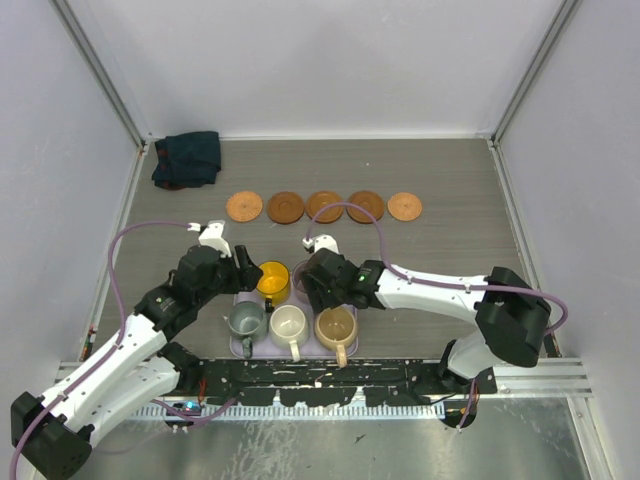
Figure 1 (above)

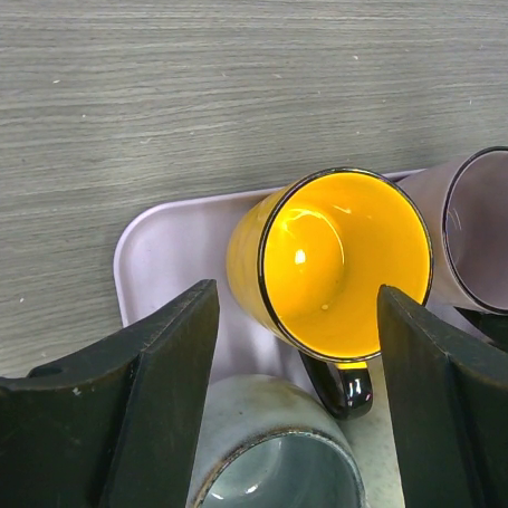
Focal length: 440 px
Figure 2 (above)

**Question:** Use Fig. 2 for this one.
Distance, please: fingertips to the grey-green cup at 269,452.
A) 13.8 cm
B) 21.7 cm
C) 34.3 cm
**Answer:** A

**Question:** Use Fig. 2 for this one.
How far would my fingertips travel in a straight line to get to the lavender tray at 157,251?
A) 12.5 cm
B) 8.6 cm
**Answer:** A

